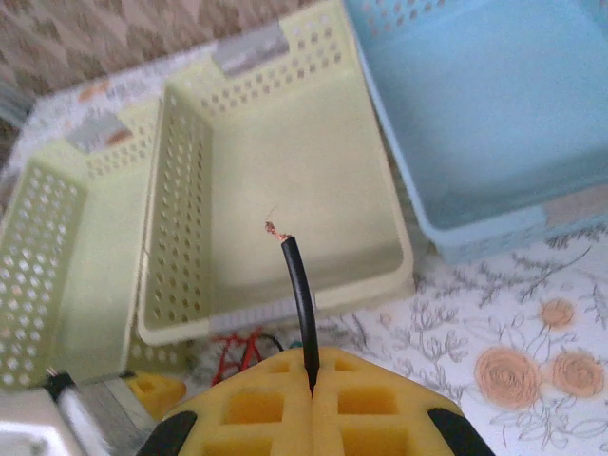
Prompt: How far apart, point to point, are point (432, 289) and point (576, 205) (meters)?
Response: 0.12 meters

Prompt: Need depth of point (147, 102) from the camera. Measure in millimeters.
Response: 403 millimeters

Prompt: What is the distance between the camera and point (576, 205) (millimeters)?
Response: 199 millimeters

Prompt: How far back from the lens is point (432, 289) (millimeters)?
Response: 290 millimeters

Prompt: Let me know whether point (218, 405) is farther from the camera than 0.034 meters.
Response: Yep

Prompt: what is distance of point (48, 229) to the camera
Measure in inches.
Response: 18 inches

